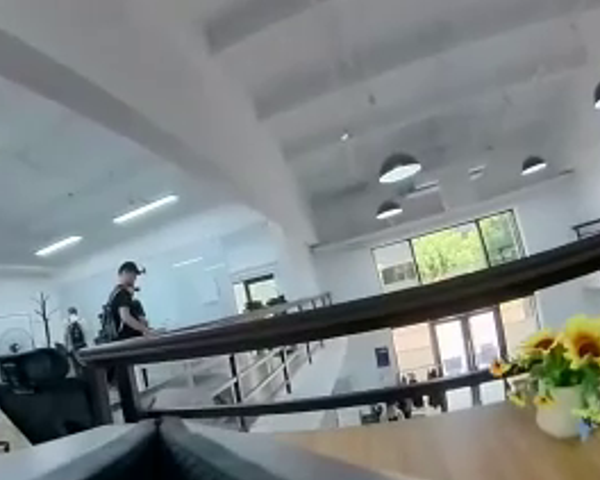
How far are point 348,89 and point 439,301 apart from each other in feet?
14.53

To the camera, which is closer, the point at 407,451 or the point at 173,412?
the point at 407,451

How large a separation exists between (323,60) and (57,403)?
14.302 ft

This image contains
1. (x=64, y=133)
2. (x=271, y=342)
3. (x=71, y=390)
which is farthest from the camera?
(x=64, y=133)

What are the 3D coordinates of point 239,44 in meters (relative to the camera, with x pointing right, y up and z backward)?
(-0.493, 2.003, -3.283)

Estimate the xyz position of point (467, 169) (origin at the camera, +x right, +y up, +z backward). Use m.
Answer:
(3.072, 1.250, -6.490)

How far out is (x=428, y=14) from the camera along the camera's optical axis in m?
3.83

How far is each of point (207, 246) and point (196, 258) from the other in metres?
0.28

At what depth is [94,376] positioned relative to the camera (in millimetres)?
997

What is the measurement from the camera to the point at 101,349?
98.7cm

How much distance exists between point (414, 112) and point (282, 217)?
104.50 inches

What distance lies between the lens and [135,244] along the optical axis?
567.7cm

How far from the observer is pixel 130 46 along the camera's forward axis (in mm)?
1707

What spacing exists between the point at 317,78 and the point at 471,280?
417.8 centimetres

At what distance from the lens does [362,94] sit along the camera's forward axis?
4.88m

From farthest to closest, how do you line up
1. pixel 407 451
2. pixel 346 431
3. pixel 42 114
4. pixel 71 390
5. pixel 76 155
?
1. pixel 76 155
2. pixel 42 114
3. pixel 71 390
4. pixel 346 431
5. pixel 407 451

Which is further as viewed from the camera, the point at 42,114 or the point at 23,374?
the point at 42,114

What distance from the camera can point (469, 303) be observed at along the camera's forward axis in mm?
820

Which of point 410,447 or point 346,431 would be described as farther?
point 346,431

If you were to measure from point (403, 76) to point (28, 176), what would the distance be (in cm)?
545.7

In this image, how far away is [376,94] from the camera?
497.4cm

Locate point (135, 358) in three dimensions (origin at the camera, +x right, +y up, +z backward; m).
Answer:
(-0.497, -0.380, -0.957)

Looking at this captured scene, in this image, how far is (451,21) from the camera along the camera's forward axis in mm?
4044
